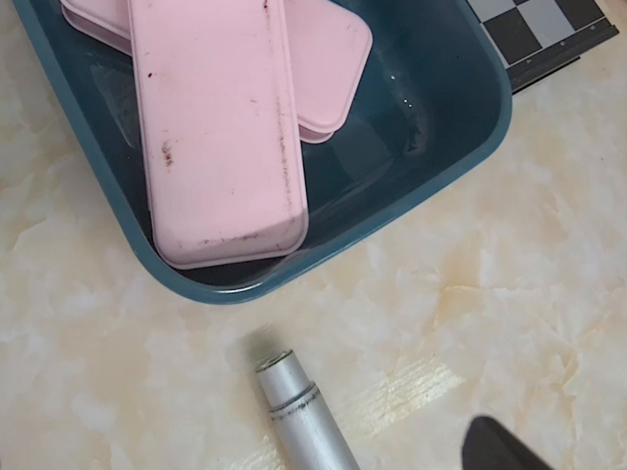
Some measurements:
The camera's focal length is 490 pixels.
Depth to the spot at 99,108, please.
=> The distance between the lens and the spot at 99,108 is 28.9 centimeters.
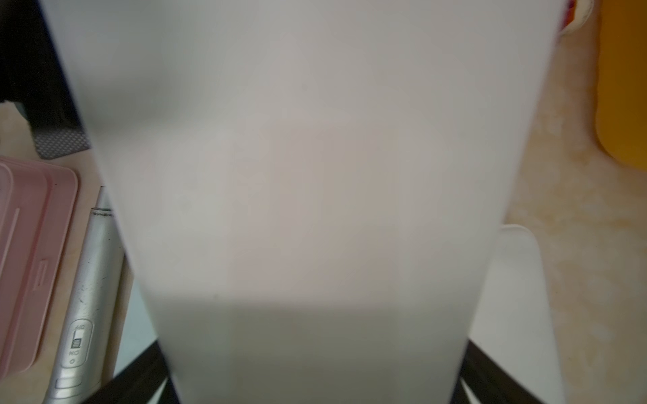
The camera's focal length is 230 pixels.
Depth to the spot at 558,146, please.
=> The distance between the lens and the spot at 558,146 is 19.7 centimeters.
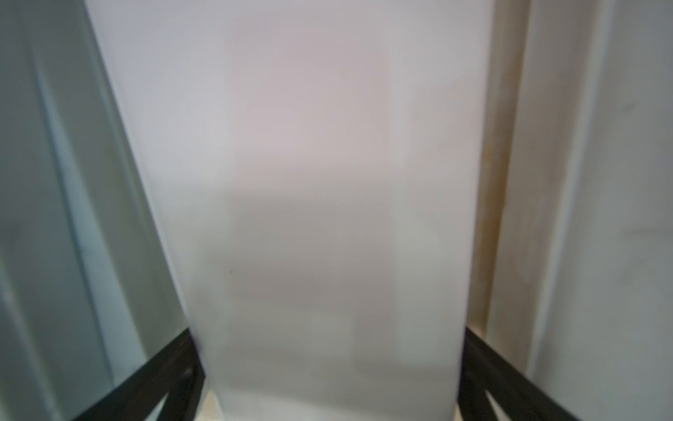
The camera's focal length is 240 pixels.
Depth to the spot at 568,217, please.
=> The distance between the lens and the spot at 568,217 is 8.9 centimeters.
